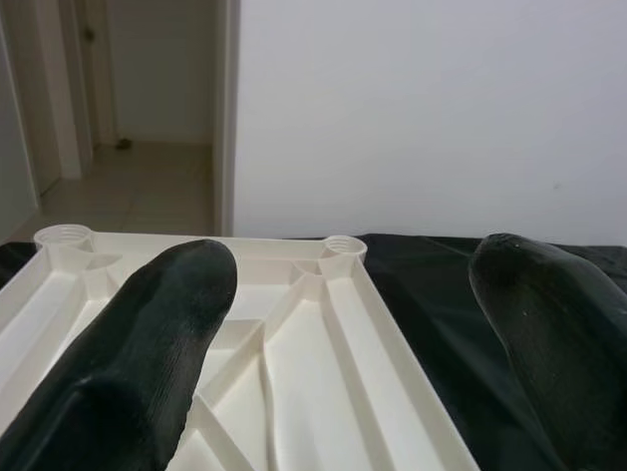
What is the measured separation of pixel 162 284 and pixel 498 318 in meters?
0.072

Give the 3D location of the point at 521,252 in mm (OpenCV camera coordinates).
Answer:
(43, 4, 82)

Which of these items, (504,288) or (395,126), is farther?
(395,126)

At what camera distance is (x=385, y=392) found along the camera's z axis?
30.0 cm

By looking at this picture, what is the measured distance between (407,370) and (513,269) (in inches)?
10.00

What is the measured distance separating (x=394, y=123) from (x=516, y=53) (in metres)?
0.178

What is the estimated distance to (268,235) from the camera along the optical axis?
1.694 feet

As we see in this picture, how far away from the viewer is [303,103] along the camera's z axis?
1.524 feet

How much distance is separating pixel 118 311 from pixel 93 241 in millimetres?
370

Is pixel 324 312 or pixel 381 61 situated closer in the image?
pixel 324 312

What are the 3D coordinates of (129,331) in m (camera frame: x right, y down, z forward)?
(-0.029, 0.015, 0.062)

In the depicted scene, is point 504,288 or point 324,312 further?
point 324,312

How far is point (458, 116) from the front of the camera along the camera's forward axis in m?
0.514

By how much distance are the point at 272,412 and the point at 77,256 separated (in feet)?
0.784

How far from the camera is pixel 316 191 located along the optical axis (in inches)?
19.97

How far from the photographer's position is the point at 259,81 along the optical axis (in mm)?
447

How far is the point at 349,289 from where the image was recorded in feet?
1.376

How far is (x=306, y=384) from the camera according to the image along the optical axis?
30.7 centimetres

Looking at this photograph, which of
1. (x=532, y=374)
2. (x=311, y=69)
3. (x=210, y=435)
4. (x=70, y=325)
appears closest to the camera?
(x=532, y=374)

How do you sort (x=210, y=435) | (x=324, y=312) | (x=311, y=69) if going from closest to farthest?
(x=210, y=435) < (x=324, y=312) < (x=311, y=69)

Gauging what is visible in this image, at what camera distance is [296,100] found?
0.462 meters

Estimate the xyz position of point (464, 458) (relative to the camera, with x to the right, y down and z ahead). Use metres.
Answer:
(0.095, 0.140, 0.246)

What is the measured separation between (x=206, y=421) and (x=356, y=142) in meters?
0.358
